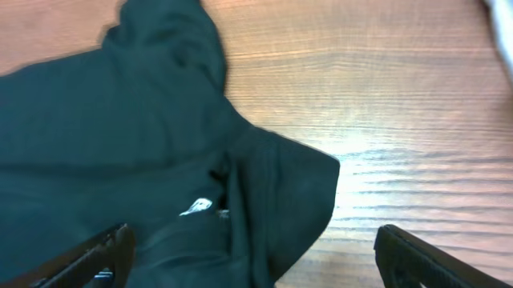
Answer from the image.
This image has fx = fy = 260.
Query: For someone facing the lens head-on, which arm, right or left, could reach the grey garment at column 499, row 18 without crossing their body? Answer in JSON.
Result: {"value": "left"}
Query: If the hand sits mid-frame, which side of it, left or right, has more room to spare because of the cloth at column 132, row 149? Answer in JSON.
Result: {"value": "right"}
